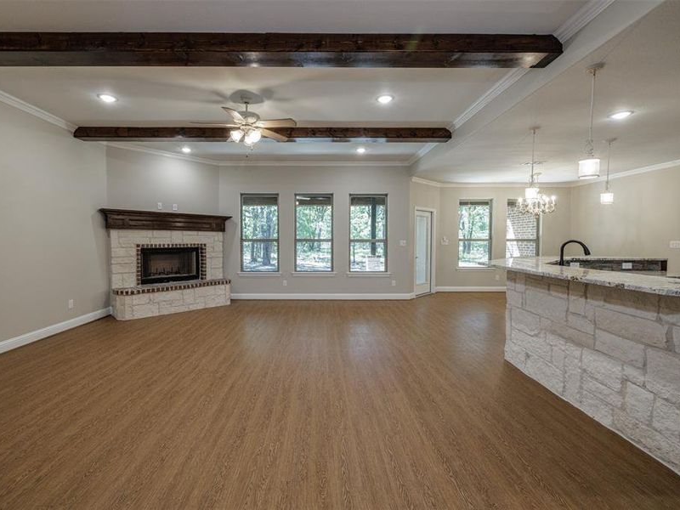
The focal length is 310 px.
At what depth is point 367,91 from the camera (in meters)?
3.30

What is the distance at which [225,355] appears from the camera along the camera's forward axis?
134 inches

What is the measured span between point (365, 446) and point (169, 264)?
16.9 feet

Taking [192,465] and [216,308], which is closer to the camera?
[192,465]

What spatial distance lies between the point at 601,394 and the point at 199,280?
581 cm

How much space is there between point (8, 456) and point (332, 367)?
7.90 ft

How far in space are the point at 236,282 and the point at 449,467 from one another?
17.9ft

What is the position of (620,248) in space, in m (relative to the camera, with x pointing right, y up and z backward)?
(5.76, 0.13, -6.67)

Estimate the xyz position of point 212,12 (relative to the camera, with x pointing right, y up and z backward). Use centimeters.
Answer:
(-93, 176, -218)

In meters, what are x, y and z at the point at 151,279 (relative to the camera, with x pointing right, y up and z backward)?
(-3.46, -0.44, -5.42)

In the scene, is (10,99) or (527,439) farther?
(10,99)

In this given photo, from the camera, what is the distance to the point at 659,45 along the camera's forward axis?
7.18 feet

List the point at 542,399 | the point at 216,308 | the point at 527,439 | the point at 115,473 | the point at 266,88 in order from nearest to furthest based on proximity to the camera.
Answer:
the point at 115,473, the point at 527,439, the point at 542,399, the point at 266,88, the point at 216,308

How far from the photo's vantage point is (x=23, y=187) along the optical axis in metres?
3.53

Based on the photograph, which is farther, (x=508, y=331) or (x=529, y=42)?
(x=508, y=331)

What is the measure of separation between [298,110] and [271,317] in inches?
126

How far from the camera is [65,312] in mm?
4158

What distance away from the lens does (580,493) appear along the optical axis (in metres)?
1.71

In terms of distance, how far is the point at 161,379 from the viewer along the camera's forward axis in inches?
110

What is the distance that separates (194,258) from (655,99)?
267 inches

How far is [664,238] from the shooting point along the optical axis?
19.3 ft

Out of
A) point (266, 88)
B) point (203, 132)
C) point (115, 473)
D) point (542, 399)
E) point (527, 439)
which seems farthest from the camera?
point (203, 132)

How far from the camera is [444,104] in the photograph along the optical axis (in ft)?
12.1
